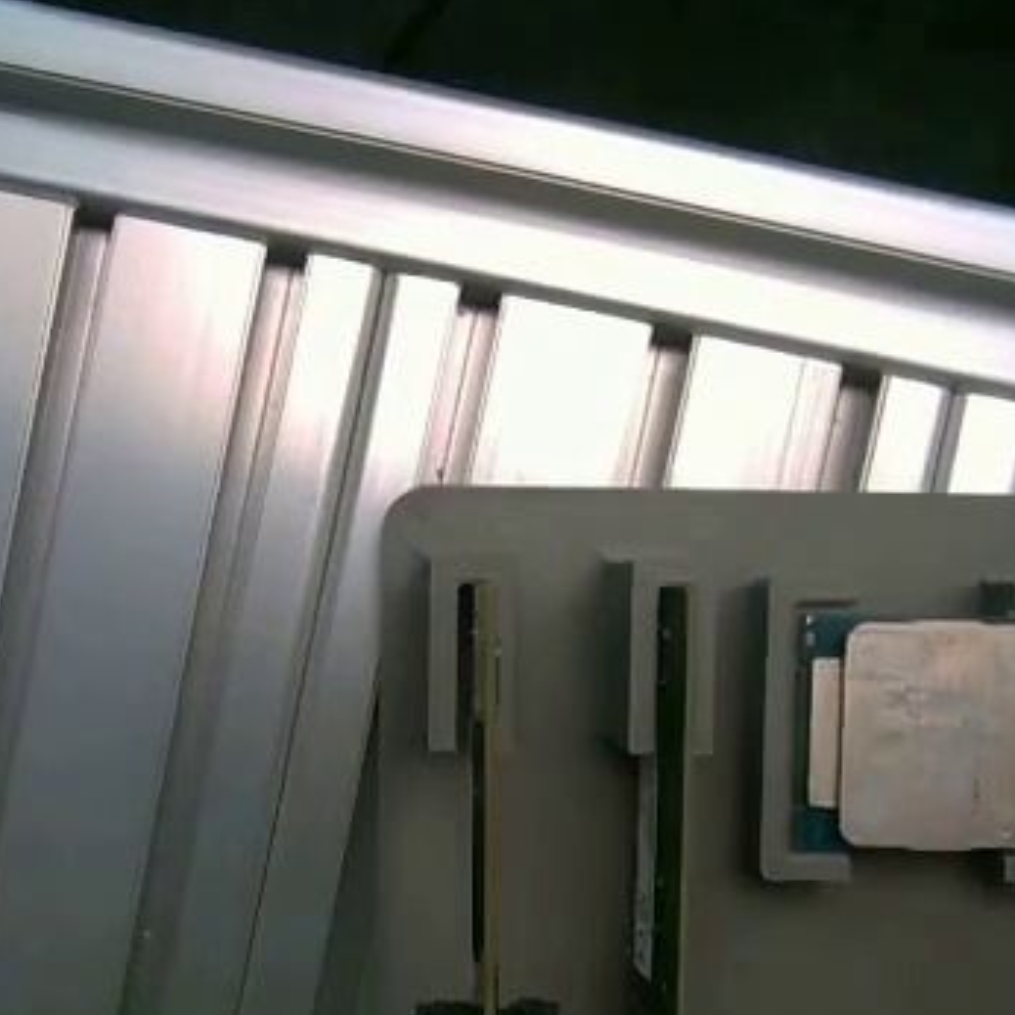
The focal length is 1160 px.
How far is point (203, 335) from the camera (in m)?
0.234
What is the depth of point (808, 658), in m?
0.218
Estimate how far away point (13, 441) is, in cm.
23.4
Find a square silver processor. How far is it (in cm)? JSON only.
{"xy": [940, 758], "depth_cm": 21.6}
